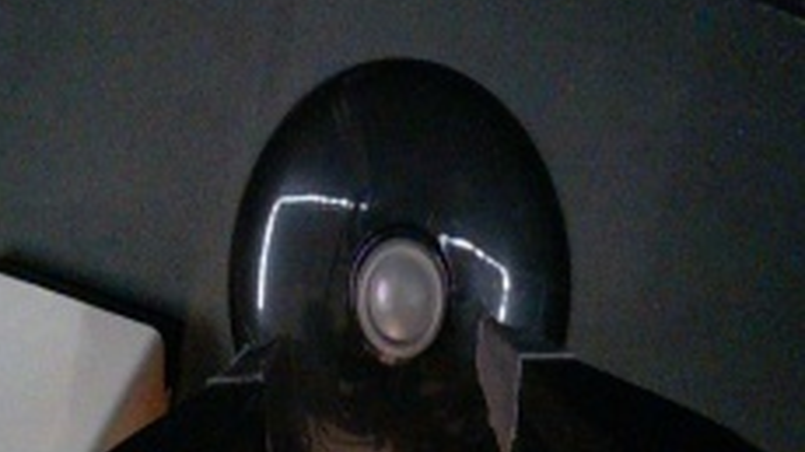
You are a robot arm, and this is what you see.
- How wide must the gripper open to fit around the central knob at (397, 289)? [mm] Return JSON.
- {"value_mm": 28}
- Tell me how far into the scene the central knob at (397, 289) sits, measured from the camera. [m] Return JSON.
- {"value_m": 0.160}
